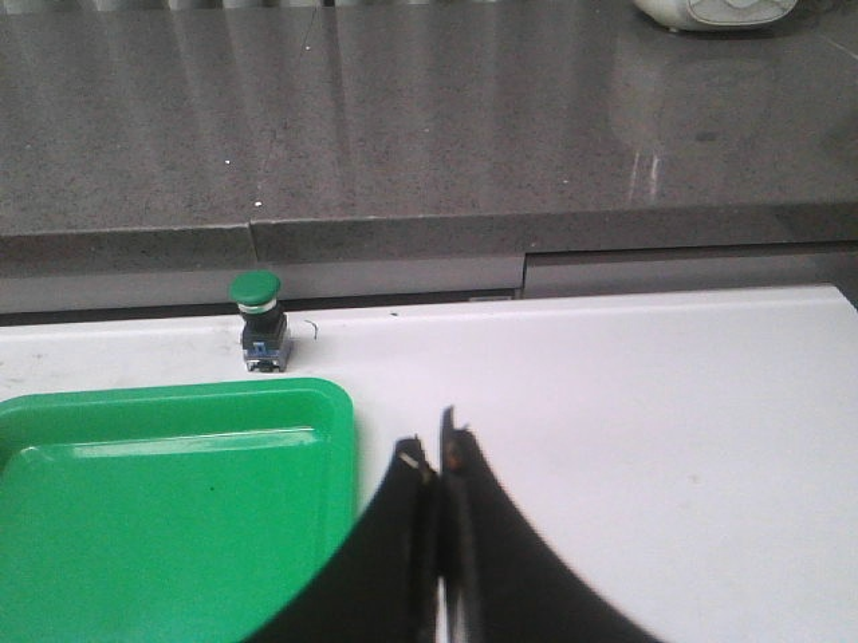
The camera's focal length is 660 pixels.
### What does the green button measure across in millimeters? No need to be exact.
37mm

